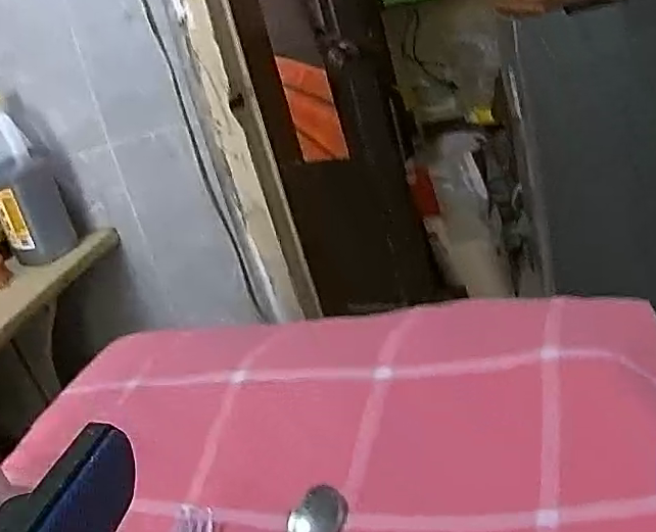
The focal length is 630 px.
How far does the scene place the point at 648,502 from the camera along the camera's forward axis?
239mm

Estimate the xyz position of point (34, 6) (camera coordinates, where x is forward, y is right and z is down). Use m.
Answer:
(0.756, -0.418, -0.355)

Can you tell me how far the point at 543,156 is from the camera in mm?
1019

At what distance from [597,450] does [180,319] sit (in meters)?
0.753

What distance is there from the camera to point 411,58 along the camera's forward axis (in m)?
1.941

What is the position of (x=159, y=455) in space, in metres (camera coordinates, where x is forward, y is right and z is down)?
(0.387, -0.111, 0.123)

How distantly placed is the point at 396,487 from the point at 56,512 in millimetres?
249

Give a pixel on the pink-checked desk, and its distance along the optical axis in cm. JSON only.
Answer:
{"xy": [489, 398], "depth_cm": 33.0}

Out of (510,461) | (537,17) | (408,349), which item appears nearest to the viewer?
(510,461)

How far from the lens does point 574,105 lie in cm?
96.5

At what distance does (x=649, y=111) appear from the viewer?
94.0 cm

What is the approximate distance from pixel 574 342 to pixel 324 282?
638mm

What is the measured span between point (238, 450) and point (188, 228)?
53.4 cm

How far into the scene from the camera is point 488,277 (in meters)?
1.722

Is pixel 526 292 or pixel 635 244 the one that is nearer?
pixel 635 244

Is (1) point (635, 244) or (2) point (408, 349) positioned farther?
(1) point (635, 244)

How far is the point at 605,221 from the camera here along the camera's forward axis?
1047 millimetres

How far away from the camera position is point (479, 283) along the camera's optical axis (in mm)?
1736
